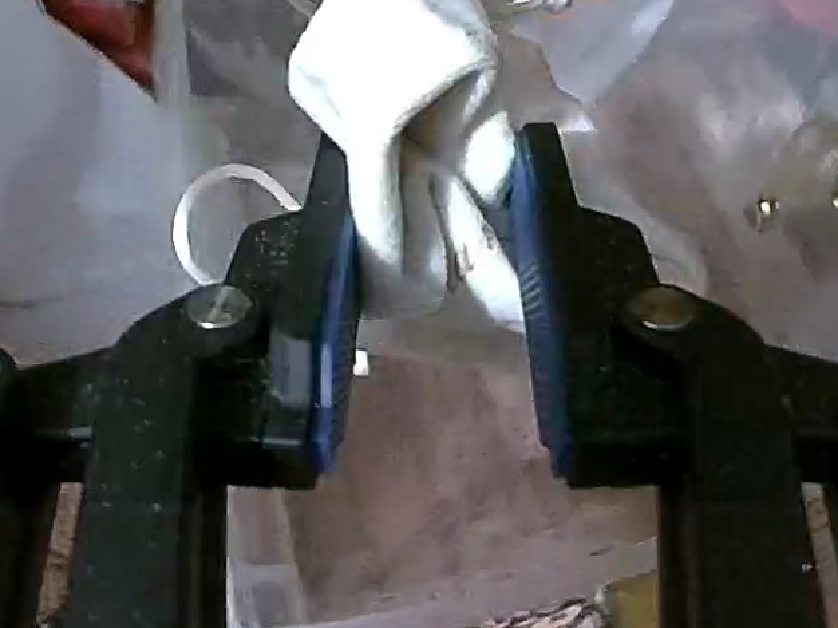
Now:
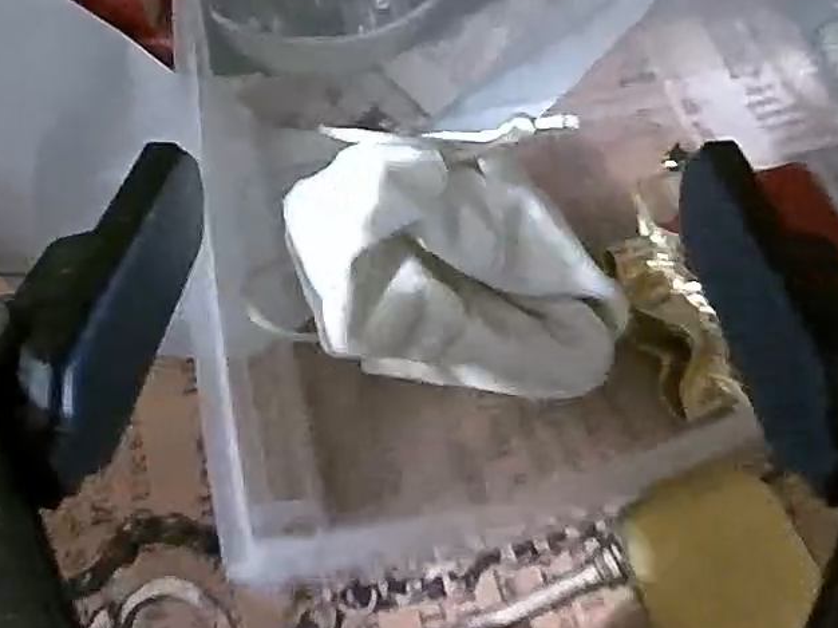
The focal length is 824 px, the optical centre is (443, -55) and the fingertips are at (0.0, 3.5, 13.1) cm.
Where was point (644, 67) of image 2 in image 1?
[636, 115]
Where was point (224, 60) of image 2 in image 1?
[204, 85]
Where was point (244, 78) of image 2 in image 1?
[224, 104]
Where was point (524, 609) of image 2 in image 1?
out of view
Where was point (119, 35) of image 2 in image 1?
[96, 55]
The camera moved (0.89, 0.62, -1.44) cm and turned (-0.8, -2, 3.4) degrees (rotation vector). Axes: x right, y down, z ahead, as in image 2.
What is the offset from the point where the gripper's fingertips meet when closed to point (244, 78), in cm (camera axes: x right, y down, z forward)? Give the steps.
Match in image 1: (224, 104)
Lens distortion: too large to triangulate
Estimated depth ≈ 27.3 cm
Right of the camera ≈ -6.8 cm
Down from the camera ≈ 4.5 cm
Offset = (right, down, depth) − fingertips = (-6.8, 4.5, 27.3) − (0.0, 3.5, 13.1) = (-6.8, 1.0, 14.2) cm
Would closing now pinch that exact spot? no
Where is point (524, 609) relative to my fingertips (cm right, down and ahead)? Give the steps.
Match in image 1: out of view, so can't triangulate
Estimated depth ≈ 15.5 cm
Right of the camera ≈ 2.0 cm
Down from the camera ≈ 16.6 cm
Offset = (right, down, depth) − fingertips = (2.0, 16.6, 15.5) − (0.0, 3.5, 13.1) = (2.0, 13.1, 2.4) cm
Would closing now pinch that exact spot? no
